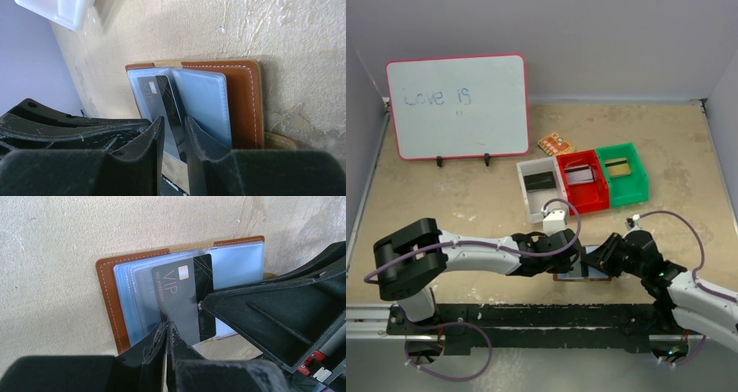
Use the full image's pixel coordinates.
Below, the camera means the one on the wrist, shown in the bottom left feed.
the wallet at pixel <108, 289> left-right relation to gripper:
left
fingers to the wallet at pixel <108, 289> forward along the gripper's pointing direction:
0.5 in
